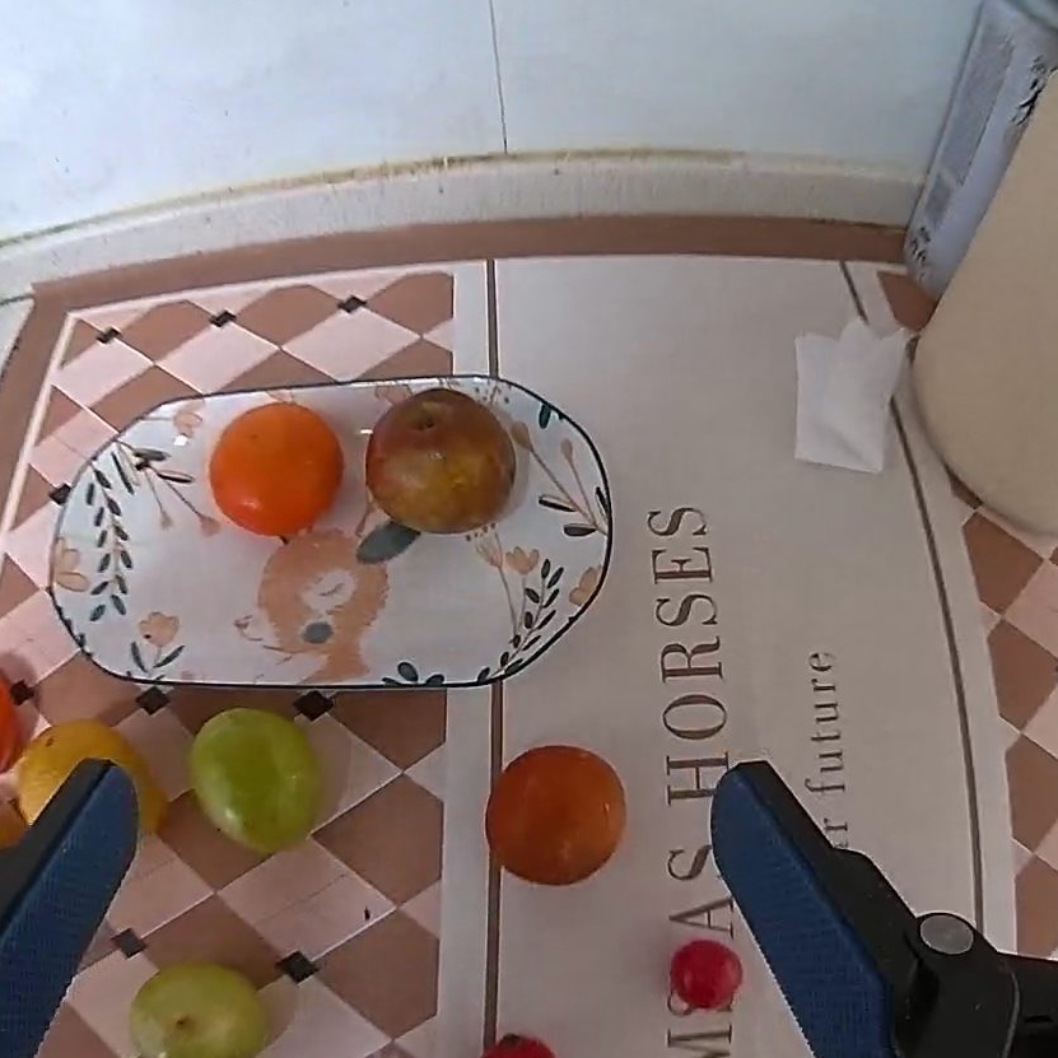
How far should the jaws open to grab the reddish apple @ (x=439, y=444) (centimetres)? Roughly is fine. Around 7 cm
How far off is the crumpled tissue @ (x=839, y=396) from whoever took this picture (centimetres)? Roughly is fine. Around 36 cm
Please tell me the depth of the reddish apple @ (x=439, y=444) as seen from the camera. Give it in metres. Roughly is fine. Around 0.33 m
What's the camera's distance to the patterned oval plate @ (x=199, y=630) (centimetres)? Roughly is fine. Around 37 cm
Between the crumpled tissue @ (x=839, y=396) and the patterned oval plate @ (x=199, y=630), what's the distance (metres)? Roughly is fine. Around 0.34 m
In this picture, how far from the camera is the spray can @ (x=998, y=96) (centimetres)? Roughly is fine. Around 27 cm
